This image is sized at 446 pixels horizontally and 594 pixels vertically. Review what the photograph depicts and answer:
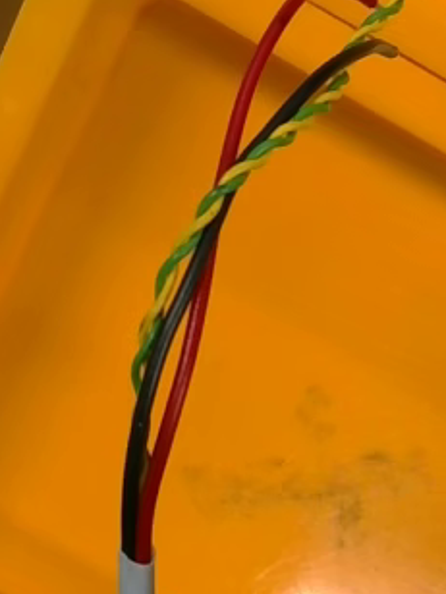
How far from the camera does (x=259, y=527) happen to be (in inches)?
12.80

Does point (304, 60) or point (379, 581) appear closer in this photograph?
point (304, 60)

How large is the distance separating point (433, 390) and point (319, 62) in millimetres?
150

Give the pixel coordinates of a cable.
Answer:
(203, 242)

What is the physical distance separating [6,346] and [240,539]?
12.8 centimetres

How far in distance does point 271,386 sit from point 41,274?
10.0 centimetres

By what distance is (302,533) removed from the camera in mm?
325

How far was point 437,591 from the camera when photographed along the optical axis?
33.2 centimetres

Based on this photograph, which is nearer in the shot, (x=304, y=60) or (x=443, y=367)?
(x=304, y=60)

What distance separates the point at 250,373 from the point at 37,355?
0.09 m

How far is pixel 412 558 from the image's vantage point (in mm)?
326

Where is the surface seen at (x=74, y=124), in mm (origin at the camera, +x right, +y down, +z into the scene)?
(-53, -61, 266)

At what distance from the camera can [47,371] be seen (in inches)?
12.07

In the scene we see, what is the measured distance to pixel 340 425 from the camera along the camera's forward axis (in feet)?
1.01

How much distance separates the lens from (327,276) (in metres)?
0.29

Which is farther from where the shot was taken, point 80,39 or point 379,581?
point 379,581

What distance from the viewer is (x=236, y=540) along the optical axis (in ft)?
1.08

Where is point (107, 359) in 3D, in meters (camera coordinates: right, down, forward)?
(-0.047, 0.025, 0.303)
